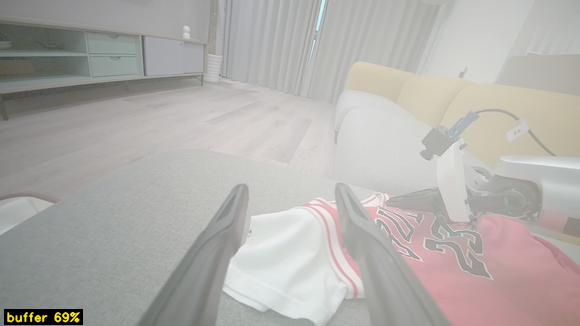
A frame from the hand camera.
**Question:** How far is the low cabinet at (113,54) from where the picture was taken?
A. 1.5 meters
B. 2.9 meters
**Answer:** A

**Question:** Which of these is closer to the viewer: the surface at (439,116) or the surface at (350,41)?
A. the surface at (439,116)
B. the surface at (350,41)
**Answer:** A

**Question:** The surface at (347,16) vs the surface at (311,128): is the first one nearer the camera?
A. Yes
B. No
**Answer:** B

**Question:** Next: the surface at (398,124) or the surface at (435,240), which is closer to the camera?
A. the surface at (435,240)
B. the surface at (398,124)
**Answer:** A

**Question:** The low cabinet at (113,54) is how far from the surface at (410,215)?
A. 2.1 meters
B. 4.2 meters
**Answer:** A

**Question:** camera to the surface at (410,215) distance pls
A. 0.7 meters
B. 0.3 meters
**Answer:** B

